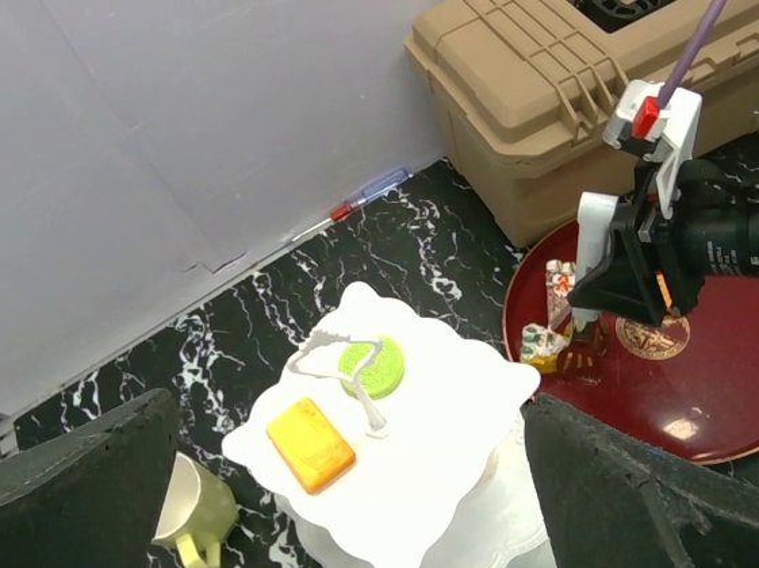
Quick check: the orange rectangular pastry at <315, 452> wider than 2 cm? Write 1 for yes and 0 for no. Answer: 1
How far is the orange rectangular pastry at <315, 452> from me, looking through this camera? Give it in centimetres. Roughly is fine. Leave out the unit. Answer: 36
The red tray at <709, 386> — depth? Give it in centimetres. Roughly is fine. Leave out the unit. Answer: 56
